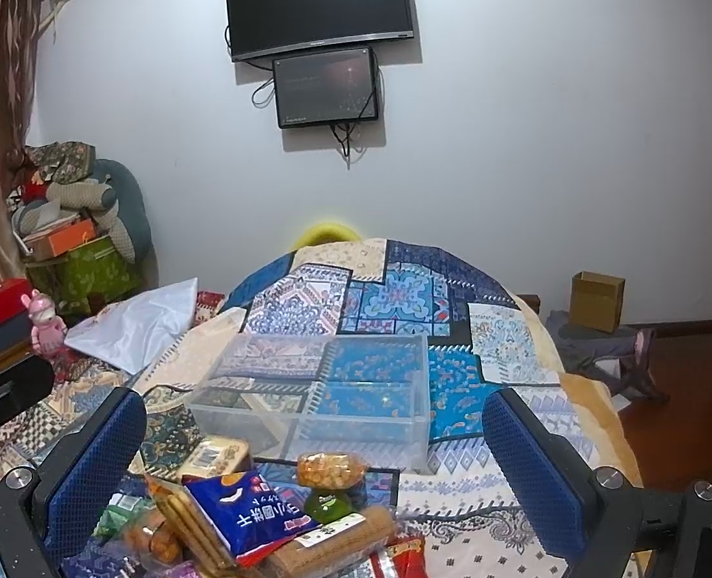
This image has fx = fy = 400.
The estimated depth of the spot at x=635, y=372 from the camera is 1167 millimeters.
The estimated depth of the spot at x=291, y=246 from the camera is 1700 millimeters.
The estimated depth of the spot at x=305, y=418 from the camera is 364 millimeters.
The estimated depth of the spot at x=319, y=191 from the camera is 1591 millimeters.
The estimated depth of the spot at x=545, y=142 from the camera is 1364 millimeters.
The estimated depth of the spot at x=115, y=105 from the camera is 1556 millimeters.
